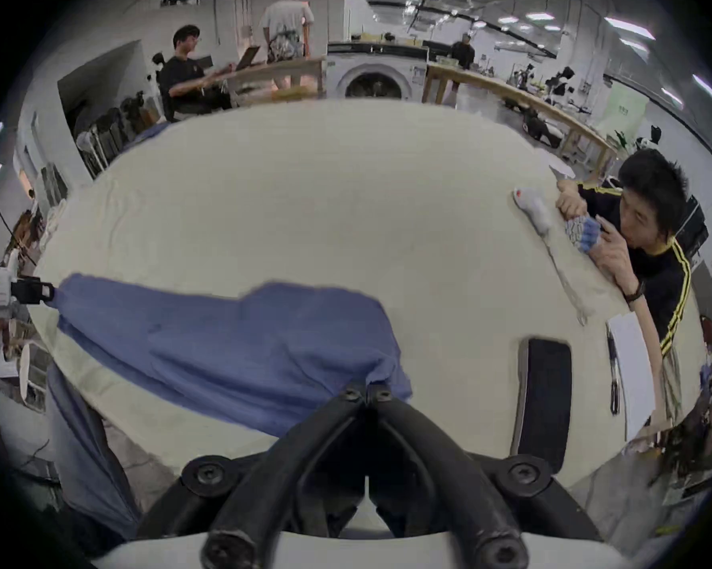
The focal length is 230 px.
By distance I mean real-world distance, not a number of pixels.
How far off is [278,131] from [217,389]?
2.078 feet

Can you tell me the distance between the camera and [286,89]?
1419 millimetres

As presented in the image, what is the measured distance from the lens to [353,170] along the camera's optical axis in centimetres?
39.4

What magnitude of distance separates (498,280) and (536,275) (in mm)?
76

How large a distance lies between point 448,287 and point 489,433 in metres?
0.17

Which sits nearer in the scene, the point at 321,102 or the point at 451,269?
the point at 451,269

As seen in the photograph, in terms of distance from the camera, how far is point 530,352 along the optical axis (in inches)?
7.73

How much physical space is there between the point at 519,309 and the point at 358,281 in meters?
0.21

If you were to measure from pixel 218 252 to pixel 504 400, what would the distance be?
0.40 meters

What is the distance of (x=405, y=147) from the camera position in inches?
18.01

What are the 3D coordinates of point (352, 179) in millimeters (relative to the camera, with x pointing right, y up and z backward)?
(-8, 187, -376)

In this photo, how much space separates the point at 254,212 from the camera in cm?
33.3

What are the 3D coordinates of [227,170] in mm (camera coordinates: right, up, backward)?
(-288, 252, -414)

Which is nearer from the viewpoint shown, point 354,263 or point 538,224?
point 354,263

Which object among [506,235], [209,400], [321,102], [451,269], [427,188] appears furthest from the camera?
[321,102]

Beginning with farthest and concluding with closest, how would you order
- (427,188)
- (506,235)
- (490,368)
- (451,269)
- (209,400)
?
(427,188) → (506,235) → (451,269) → (490,368) → (209,400)

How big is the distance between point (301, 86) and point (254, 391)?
223.9 cm

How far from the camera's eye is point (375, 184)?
368 millimetres

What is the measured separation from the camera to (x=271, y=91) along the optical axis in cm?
142.1

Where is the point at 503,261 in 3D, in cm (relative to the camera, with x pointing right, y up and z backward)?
(21.0, 3.2, -27.8)

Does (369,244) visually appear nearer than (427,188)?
Yes

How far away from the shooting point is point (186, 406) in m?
0.18

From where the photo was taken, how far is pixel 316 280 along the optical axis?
26.4cm
